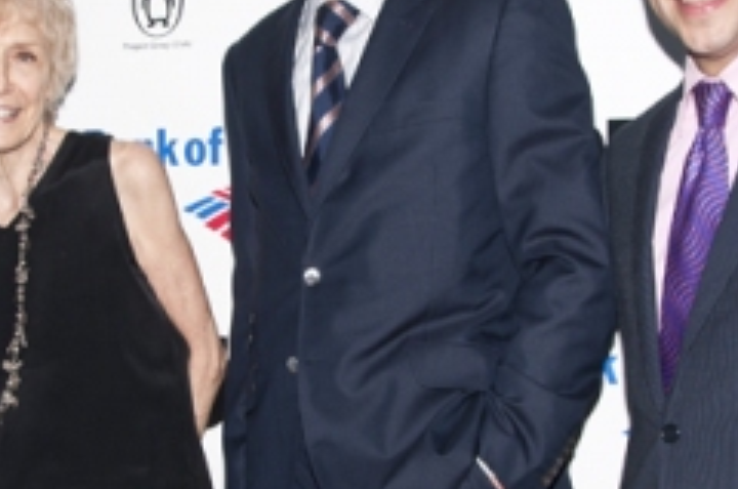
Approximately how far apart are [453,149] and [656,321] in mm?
428

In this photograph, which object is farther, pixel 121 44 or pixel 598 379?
pixel 121 44

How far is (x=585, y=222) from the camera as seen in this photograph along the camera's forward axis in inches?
87.0

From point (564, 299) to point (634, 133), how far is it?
0.33m

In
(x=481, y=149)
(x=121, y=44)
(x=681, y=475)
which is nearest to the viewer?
(x=681, y=475)

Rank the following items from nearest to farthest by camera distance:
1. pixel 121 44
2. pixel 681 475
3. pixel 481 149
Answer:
1. pixel 681 475
2. pixel 481 149
3. pixel 121 44

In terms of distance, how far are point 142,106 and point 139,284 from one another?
0.78 meters

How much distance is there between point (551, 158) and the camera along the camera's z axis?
88.4 inches

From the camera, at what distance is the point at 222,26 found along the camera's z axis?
10.3ft

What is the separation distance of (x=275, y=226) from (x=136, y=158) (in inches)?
12.4

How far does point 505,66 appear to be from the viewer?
2281 mm

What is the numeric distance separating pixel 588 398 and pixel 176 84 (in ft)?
4.45

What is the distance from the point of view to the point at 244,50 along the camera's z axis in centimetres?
262

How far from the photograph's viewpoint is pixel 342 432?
7.31 ft

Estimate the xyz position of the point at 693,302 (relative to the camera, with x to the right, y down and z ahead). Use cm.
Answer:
(44, 8, 198)

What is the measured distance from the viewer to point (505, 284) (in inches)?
91.3

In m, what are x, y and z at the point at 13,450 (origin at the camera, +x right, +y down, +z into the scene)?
(-0.60, 0.35, 2.39)

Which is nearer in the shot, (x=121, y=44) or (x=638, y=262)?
(x=638, y=262)

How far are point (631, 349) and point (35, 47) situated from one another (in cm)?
114

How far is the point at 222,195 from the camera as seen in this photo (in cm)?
315

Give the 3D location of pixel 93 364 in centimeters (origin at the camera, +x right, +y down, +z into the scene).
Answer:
(-47, 21, 243)

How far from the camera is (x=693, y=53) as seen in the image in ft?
6.96
